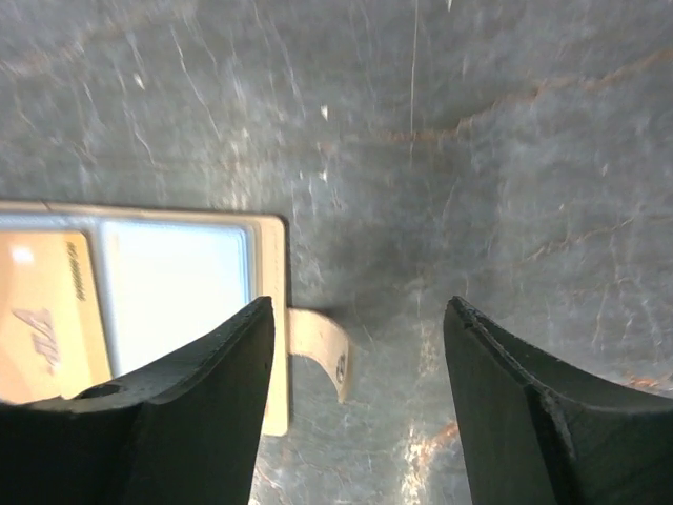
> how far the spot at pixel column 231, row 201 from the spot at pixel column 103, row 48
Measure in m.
0.073 metres
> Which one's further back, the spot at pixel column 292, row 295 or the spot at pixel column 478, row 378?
the spot at pixel column 292, row 295
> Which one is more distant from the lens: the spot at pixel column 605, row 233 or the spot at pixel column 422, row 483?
the spot at pixel column 422, row 483
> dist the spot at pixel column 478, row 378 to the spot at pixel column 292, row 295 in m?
0.108 metres
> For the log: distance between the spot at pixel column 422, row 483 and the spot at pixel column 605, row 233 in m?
0.143 metres
